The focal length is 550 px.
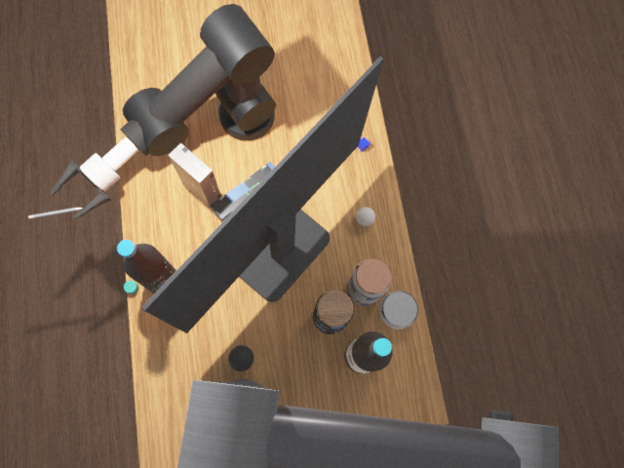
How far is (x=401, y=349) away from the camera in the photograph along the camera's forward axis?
125.8 centimetres

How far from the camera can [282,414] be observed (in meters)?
0.617

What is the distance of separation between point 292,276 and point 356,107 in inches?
17.96

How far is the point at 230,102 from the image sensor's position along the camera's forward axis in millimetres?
1268

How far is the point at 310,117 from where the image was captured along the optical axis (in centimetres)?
140.6

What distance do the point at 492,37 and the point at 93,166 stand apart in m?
1.737

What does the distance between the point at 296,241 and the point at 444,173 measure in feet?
3.196

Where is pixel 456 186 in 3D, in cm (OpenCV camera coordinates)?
(54.4, -17.8, 206.8)

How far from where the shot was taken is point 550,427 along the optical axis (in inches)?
28.73

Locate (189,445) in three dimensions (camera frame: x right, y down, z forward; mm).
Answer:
(-128, 222, 577)

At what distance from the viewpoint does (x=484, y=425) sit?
0.767 meters

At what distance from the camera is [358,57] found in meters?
1.460

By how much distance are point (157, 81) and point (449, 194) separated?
114.4 cm

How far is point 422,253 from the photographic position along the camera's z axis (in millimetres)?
1992

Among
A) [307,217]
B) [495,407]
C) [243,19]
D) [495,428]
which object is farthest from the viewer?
[495,407]

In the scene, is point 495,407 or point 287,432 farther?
point 495,407

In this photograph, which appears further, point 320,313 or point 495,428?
point 320,313
